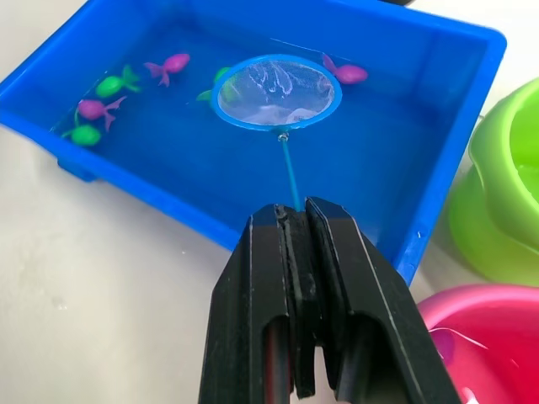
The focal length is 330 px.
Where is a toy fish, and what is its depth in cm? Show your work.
Pixel: (113, 83)
Endpoints: (99, 84), (138, 78)
Size in the image = sqrt((138 - 99)**2 + (84 - 78)**2) = 39 px
Physical size ~ 3.5 cm
Distance = focal length * physical size / size in the image = 330 * 3.5 / 39 = 29.6 cm
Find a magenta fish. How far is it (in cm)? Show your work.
Pixel: (349, 73)
Endpoints: (323, 65), (364, 80)
Size in the image = sqrt((364 - 323)**2 + (80 - 65)**2) = 44 px
Physical size ~ 3.6 cm
Distance = focal length * physical size / size in the image = 330 * 3.6 / 44 = 27.0 cm
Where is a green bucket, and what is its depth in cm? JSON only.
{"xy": [494, 202], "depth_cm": 16.1}
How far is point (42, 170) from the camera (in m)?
0.295
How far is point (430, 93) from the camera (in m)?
0.246
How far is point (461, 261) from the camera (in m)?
0.221
